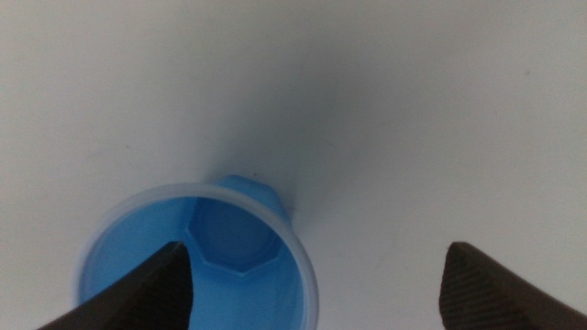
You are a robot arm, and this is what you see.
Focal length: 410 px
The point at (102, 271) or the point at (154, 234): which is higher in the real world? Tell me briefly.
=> It's the point at (102, 271).
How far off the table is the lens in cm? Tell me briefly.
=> The camera is at 19.0 centimetres.
